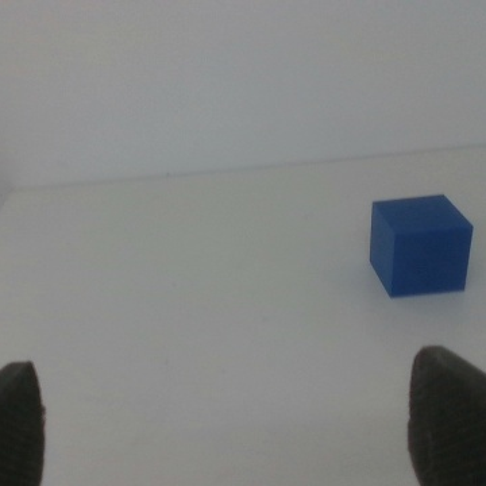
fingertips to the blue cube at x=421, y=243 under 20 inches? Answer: yes
